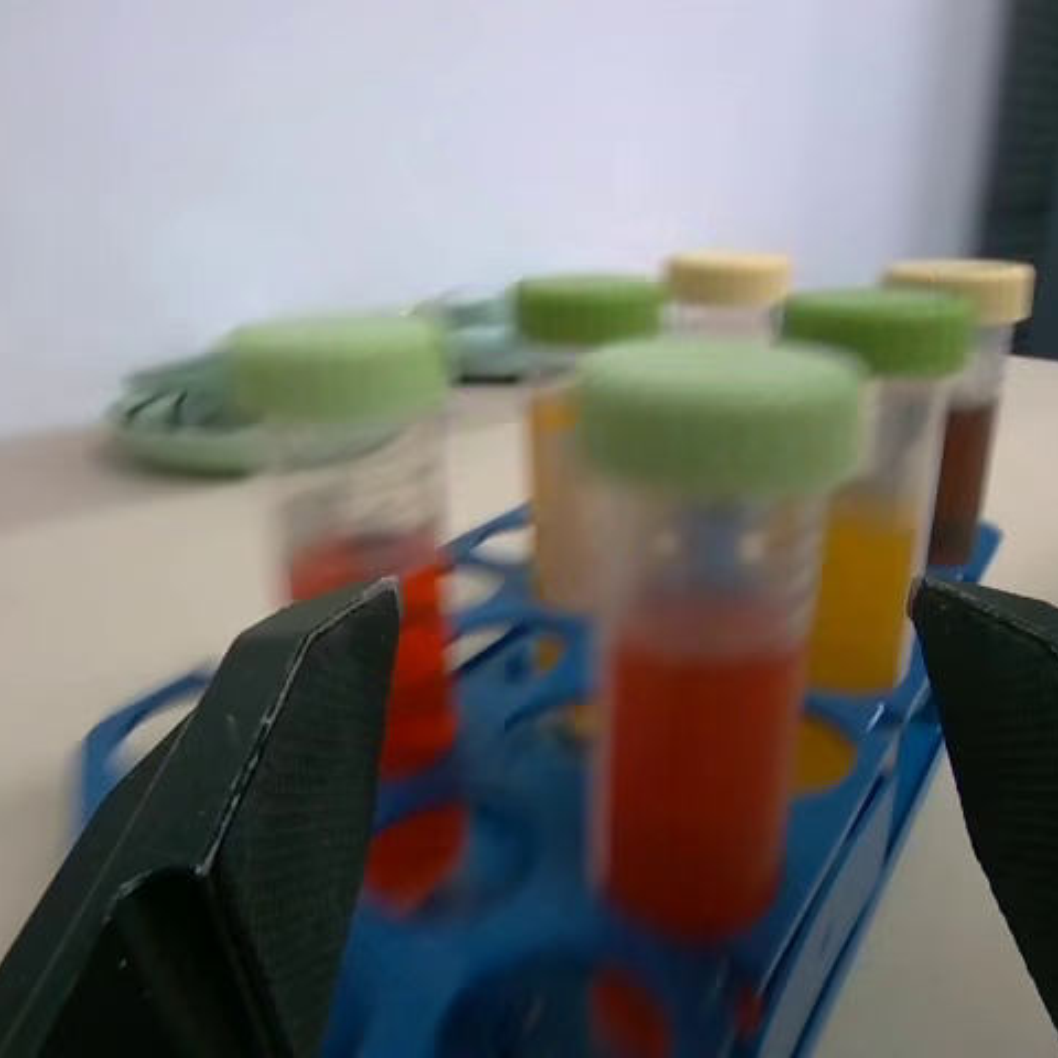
Input: the depth at the pale green screw cap located at (351,369)? Tell me briefly.
Output: Roughly 125mm from the viewpoint.
Input: Report the longest visible dimension of the pale green screw cap located at (351,369). Tell me briefly.
Output: Around 31mm, longest side.
